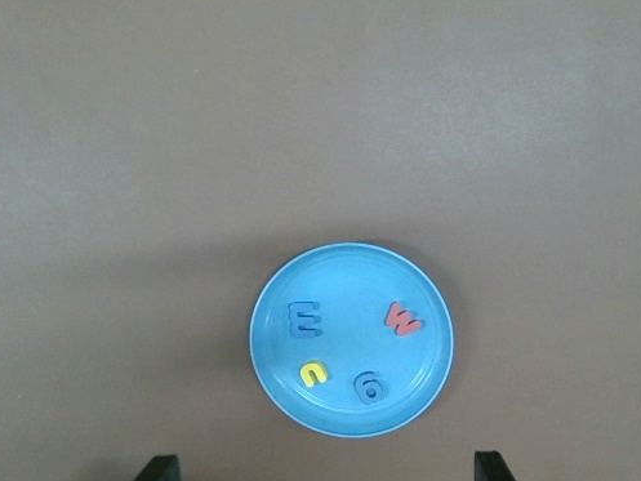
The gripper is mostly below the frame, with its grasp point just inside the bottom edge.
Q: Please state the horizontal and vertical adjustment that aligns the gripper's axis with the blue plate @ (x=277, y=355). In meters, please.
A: left 0.070; down 0.058
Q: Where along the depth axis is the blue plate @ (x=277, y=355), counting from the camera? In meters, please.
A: 0.506
